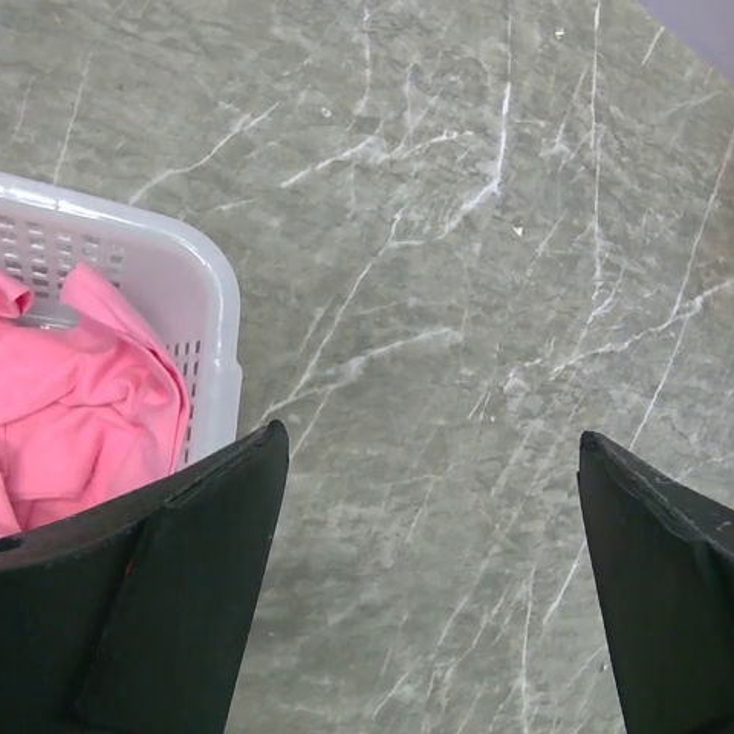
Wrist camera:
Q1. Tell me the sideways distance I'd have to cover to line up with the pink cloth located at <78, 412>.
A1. left: 18.9cm

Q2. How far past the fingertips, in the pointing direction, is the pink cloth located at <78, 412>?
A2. 9.4cm

